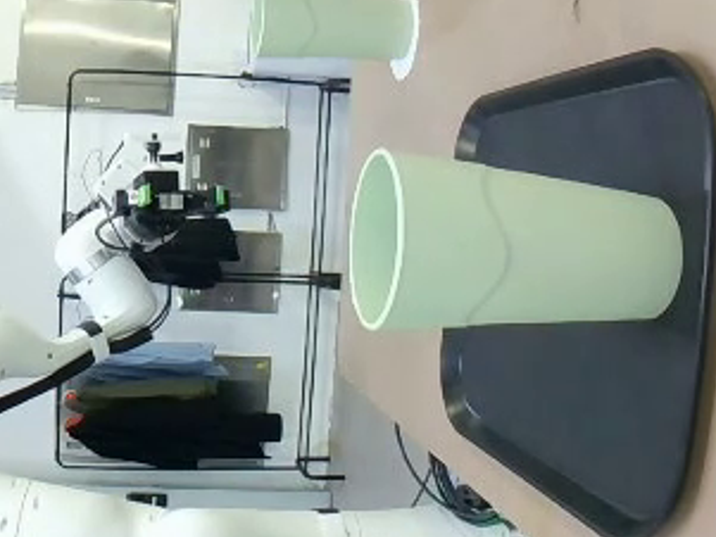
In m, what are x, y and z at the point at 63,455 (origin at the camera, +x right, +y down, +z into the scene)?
(-1.327, 0.848, 3.690)

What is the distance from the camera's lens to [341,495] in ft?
12.560

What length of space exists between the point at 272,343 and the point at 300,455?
1.771 feet

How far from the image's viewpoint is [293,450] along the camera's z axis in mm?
3933

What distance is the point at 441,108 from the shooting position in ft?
2.591

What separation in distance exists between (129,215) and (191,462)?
281.8 cm

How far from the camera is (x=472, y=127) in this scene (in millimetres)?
689

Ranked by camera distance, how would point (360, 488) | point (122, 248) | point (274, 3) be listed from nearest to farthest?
point (274, 3) < point (122, 248) < point (360, 488)

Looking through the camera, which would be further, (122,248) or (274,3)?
(122,248)

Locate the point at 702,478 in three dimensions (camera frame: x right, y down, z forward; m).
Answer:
(0.174, 0.100, 0.399)

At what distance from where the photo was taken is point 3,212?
4.035 meters

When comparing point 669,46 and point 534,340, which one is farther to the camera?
point 534,340

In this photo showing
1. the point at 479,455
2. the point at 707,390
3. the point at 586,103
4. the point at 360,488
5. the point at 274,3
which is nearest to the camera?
the point at 707,390

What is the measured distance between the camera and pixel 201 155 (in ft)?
13.621

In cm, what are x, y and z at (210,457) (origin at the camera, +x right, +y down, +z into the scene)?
(-64.6, 84.2, 373.6)

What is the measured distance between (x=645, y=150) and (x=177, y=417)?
3467 mm

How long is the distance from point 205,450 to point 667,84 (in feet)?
11.527

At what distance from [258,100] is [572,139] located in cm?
380.2

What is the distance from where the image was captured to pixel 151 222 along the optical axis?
43.77 inches

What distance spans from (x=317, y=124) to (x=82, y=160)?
1.177 m

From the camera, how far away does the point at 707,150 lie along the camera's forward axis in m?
0.392

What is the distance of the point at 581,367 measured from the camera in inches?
20.66

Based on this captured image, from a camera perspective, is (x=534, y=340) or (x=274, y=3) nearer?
(x=534, y=340)
